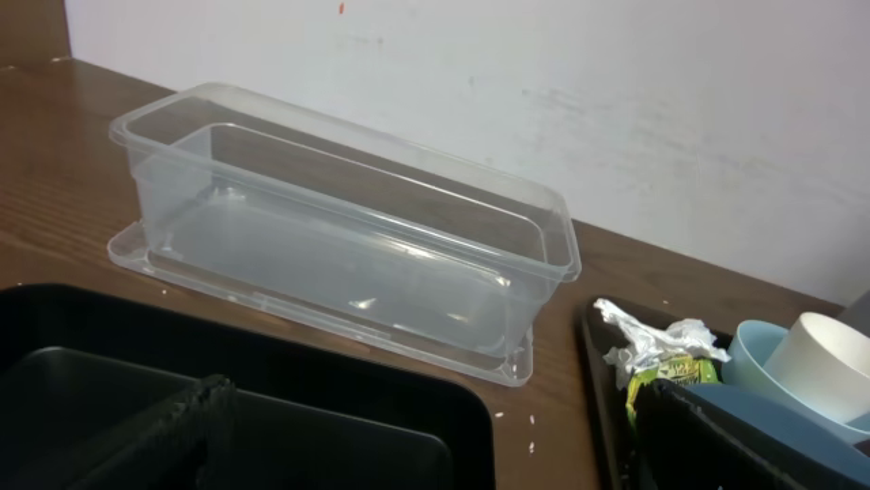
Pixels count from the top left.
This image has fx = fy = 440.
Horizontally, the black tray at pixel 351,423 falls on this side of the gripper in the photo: left
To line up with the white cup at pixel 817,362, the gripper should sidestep right.
